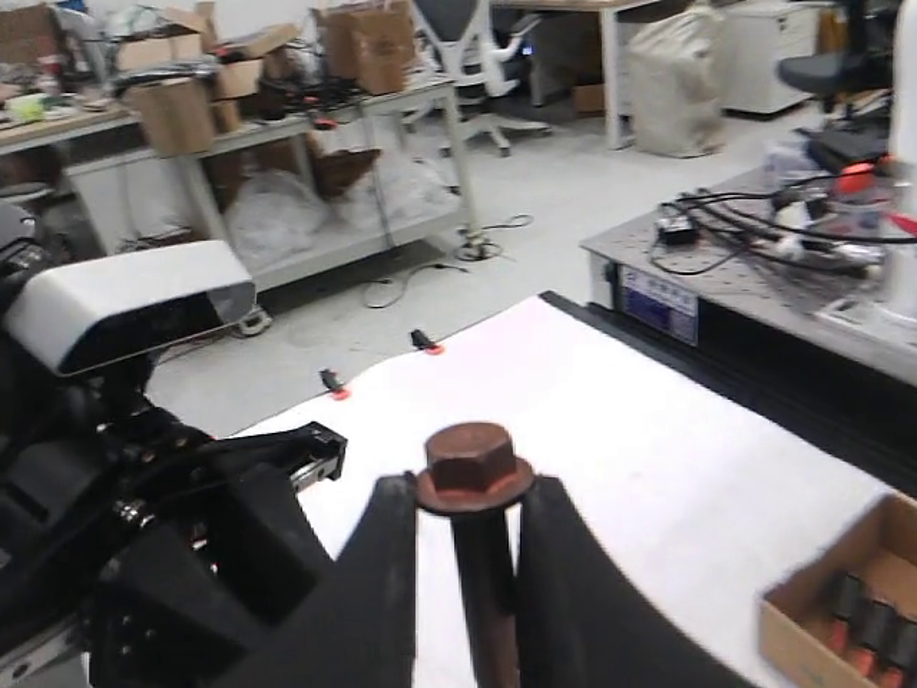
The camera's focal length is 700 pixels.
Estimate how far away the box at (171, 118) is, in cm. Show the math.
Physical size ~ 17.9 cm
Edges: (143, 125), (210, 110)
Size in pixels = sqrt((210 - 143)**2 + (125 - 110)**2) = 69 px
Depth = focal length * physical size / size in pixels = 700 * 17.9 / 69 = 181.6 cm
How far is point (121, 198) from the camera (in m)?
2.309
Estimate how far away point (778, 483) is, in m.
0.562
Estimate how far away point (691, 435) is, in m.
0.630
